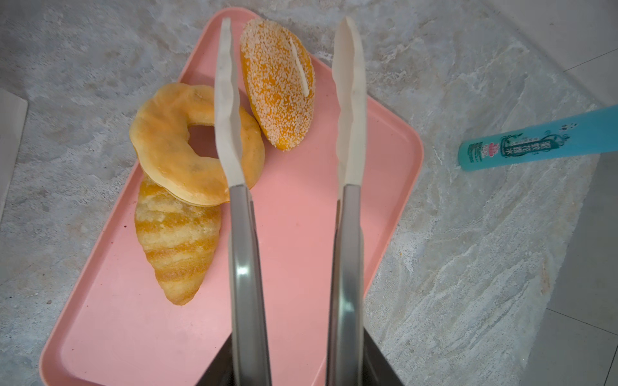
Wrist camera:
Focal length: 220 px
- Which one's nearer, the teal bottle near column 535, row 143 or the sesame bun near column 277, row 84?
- The sesame bun.
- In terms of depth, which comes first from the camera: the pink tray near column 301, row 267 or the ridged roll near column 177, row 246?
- The ridged roll.
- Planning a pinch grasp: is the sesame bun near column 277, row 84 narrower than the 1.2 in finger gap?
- No.
